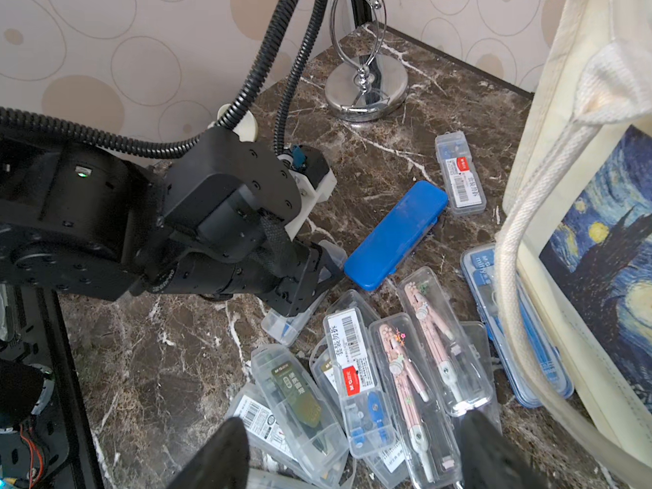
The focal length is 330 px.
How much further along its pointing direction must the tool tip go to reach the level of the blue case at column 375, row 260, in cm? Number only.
28.0

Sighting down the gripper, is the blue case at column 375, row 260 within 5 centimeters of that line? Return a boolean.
false

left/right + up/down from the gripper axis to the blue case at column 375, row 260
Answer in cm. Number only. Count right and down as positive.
(2.5, 10.8)

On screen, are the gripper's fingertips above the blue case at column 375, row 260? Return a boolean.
false

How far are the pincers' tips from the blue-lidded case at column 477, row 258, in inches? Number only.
12.4

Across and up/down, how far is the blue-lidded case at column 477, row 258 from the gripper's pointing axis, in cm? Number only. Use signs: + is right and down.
(13.9, 9.6)

